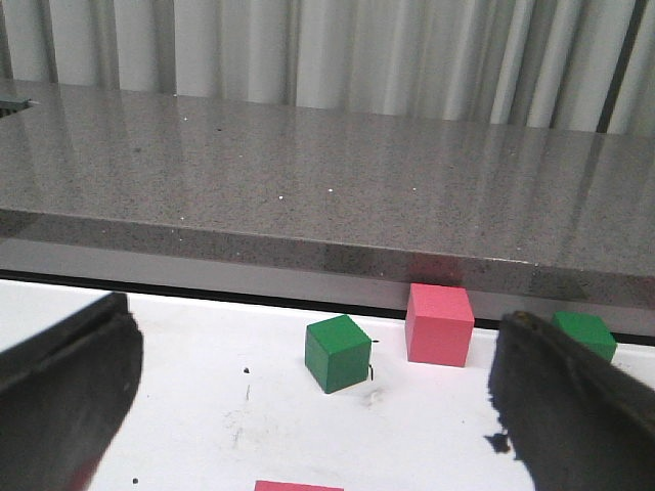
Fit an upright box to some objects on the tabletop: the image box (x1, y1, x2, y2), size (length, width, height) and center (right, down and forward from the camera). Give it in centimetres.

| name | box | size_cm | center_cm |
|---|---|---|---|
| green cube | [305, 315, 372, 394] | [5.1, 4.6, 5.0] | [0.8, 11.0, 50.4] |

